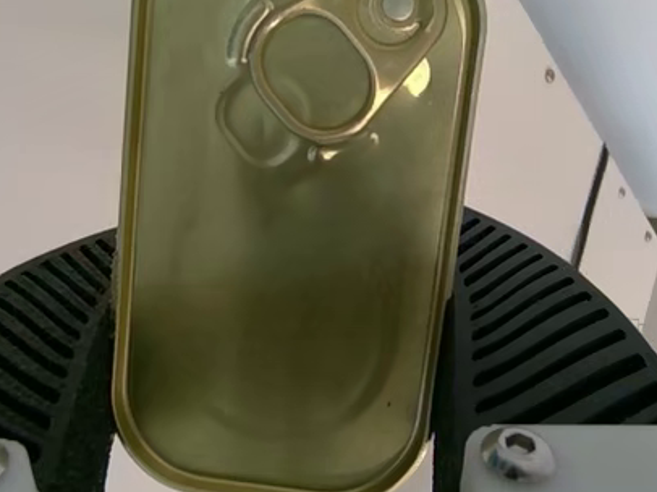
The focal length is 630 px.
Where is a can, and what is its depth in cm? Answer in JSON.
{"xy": [308, 33], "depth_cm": 9.5}
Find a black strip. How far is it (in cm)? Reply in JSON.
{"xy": [604, 157], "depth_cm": 75.8}
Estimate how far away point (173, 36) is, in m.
0.095
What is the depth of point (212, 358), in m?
0.100
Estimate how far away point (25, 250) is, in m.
0.278
